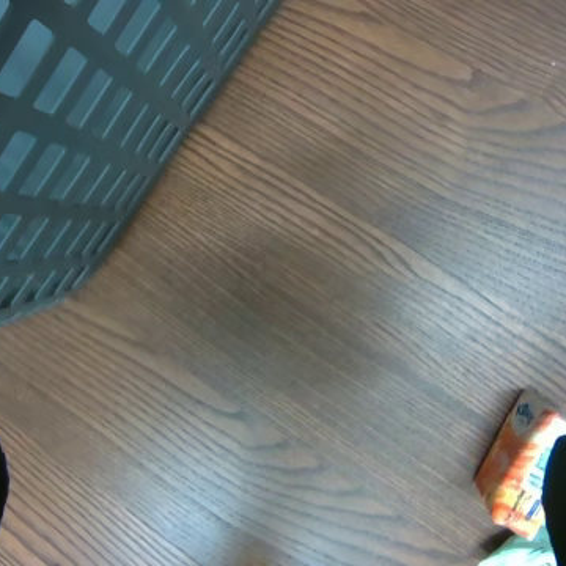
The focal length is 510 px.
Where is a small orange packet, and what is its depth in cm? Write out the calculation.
Location: (511, 470)
Edge pixels: (496, 522), (557, 414)
Span in pixels = sqrt((557 - 496)^2 + (522 - 414)^2) = 124 px
Physical span ≈ 7.3 cm
Distance = focal length * physical span / span in pixels = 510 * 7.3 / 124 = 30.0 cm
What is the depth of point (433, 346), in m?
0.35
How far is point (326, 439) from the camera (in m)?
0.36
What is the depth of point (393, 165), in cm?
35.0
